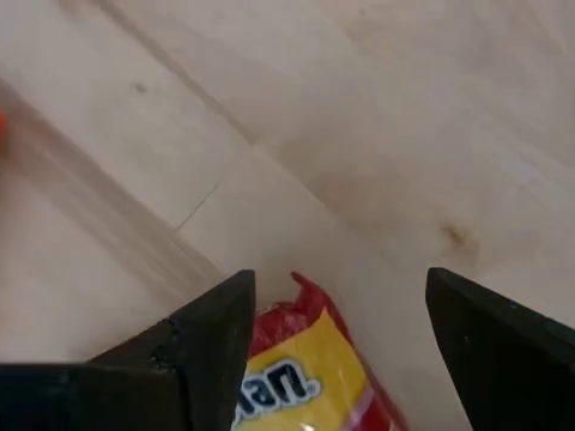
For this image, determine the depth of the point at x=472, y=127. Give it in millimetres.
The point at x=472, y=127 sits 133 millimetres from the camera.
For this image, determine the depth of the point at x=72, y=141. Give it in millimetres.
The point at x=72, y=141 sits 143 millimetres from the camera.
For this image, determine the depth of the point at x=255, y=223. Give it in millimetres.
The point at x=255, y=223 sits 146 millimetres from the camera.
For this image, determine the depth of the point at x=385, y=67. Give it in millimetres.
The point at x=385, y=67 sits 130 millimetres from the camera.
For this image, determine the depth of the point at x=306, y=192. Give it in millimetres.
The point at x=306, y=192 sits 142 millimetres from the camera.
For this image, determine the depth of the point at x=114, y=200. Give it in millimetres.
The point at x=114, y=200 sits 148 millimetres from the camera.
